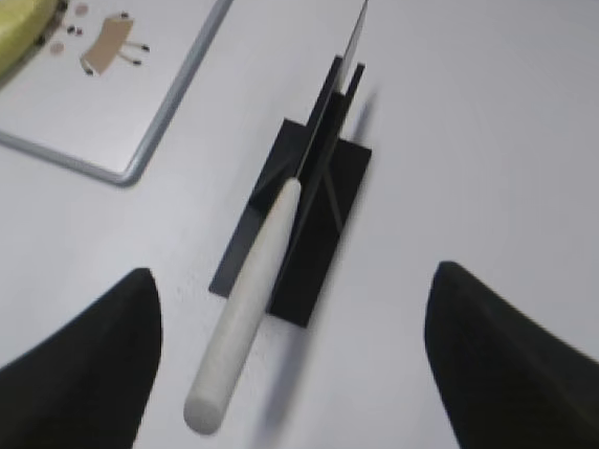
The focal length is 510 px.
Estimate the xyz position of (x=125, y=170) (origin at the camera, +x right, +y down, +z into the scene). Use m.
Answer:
(-0.136, -0.043, 0.401)

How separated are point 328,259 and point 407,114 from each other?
0.146 m

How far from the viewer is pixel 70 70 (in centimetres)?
42.3

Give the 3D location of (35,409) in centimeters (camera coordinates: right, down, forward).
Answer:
(-3.4, 2.4, 6.9)

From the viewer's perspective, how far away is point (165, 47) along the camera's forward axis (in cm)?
43.4

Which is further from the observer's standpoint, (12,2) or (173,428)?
(12,2)

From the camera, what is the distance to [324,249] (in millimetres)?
395

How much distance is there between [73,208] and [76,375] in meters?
0.348

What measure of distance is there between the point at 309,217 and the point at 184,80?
0.528 ft

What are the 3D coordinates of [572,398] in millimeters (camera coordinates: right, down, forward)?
(36, 23, 70)

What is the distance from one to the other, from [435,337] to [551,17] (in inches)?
18.24

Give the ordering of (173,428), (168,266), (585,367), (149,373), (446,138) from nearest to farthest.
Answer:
(585,367) → (149,373) → (173,428) → (168,266) → (446,138)

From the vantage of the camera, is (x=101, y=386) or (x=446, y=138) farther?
(x=446, y=138)

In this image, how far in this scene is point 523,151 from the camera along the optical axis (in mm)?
433

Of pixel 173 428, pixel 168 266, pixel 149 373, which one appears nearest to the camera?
pixel 149 373

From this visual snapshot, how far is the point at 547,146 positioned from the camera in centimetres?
43.5

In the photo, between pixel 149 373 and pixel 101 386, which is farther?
pixel 149 373

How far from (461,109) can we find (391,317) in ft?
0.626

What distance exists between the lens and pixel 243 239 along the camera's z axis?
395 millimetres

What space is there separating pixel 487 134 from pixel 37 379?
422 mm

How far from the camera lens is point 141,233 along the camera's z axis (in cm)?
39.4

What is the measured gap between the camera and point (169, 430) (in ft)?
1.180

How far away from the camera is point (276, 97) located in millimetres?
434
